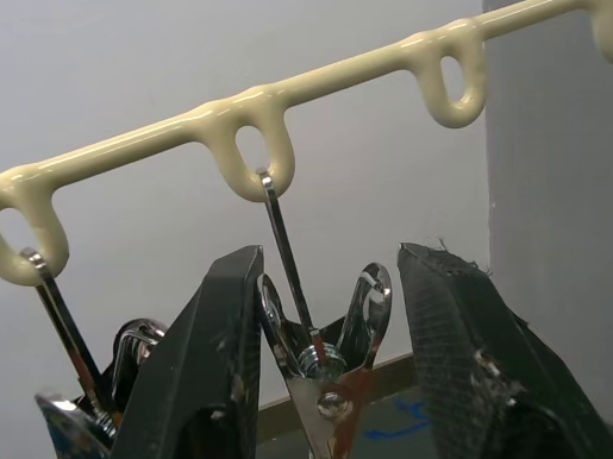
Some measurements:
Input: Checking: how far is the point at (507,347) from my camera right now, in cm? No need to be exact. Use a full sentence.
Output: The range from the camera to the point at (507,347) is 7 centimetres.
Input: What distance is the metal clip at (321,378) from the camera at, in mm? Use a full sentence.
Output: The range from the camera to the metal clip at (321,378) is 93 millimetres.
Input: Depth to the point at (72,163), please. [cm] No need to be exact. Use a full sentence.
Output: From the viewpoint of this photo, the point at (72,163) is 10 centimetres away.
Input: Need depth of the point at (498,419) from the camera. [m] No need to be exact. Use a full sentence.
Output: Seen from the camera, the point at (498,419) lies at a depth of 0.06 metres.
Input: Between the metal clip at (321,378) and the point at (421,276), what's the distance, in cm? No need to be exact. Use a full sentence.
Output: The metal clip at (321,378) and the point at (421,276) are 3 centimetres apart.
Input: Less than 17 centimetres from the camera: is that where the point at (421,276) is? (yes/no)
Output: yes
